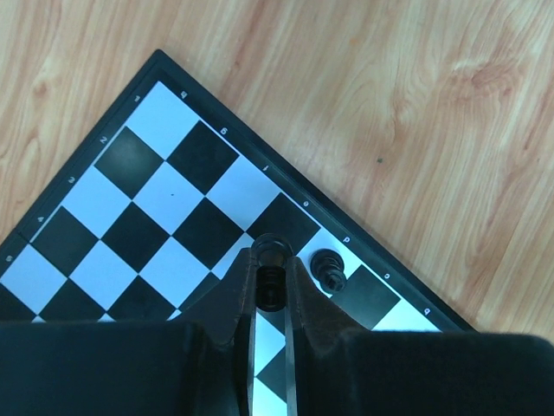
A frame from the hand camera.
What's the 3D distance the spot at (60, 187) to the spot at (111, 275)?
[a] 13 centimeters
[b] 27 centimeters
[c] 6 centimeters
[c]
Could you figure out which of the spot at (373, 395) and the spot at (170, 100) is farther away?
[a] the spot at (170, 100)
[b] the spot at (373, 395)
[a]
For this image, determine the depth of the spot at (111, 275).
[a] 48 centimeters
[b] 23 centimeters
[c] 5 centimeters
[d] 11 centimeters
[b]
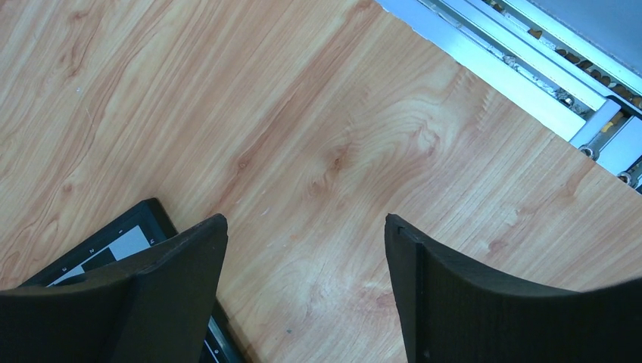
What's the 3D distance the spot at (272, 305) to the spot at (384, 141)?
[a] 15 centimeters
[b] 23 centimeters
[a]
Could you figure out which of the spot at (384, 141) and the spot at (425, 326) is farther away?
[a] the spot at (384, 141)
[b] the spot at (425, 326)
[a]
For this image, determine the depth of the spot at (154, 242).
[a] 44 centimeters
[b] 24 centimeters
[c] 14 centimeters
[b]
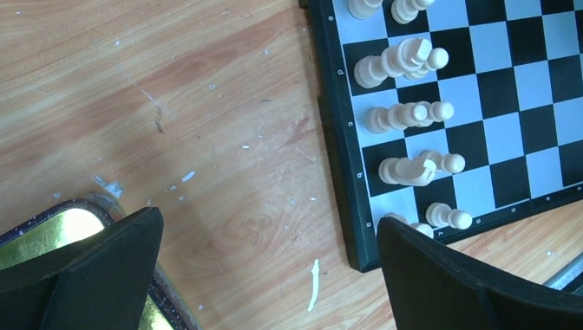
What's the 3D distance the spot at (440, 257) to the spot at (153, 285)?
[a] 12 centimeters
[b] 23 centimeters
[a]
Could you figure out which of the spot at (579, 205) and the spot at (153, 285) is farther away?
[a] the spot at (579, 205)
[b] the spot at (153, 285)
[a]
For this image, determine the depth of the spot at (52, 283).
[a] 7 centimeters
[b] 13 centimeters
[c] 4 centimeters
[a]
